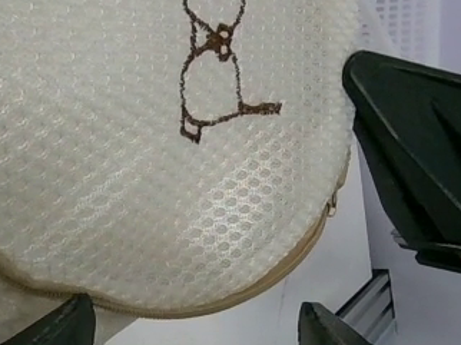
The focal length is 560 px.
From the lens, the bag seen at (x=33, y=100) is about 12.0 cm away.
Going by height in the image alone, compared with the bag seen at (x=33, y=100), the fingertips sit lower.
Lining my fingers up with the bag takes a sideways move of 3.4 cm to the left.
